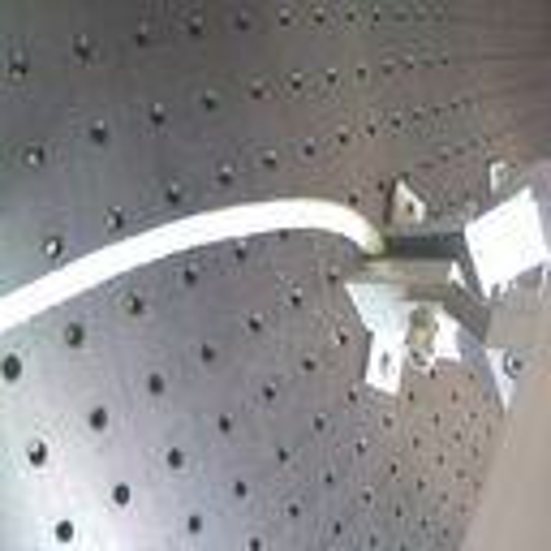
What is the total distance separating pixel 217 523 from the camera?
0.581ft

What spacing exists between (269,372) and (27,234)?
0.353 ft

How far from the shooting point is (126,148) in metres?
0.16

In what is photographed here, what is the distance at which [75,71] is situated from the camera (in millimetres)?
145

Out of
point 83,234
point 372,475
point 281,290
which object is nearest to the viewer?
point 83,234

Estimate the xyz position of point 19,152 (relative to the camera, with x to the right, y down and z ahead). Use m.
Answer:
(-0.084, -0.030, 0.133)

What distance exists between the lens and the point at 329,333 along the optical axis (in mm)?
216

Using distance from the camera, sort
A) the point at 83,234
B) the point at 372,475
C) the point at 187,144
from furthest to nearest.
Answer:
the point at 372,475 > the point at 187,144 > the point at 83,234

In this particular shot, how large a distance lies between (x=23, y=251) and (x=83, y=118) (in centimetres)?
4.1

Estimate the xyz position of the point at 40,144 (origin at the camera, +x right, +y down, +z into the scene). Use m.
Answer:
(-0.078, -0.033, 0.138)

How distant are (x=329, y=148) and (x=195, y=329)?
3.78 inches

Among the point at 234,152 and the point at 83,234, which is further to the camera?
the point at 234,152

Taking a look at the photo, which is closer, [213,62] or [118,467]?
[118,467]

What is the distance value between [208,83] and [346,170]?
8.1cm

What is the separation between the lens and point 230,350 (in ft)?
0.60

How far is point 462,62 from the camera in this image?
30.6 cm

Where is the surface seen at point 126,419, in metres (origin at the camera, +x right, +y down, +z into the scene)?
(-0.053, 0.040, 0.156)

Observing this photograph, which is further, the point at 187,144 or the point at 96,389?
the point at 187,144

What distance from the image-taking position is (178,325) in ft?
0.56

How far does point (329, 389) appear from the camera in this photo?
21.6cm

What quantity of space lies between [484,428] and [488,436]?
11 millimetres

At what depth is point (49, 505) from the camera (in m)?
0.14

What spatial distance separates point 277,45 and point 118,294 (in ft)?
0.37
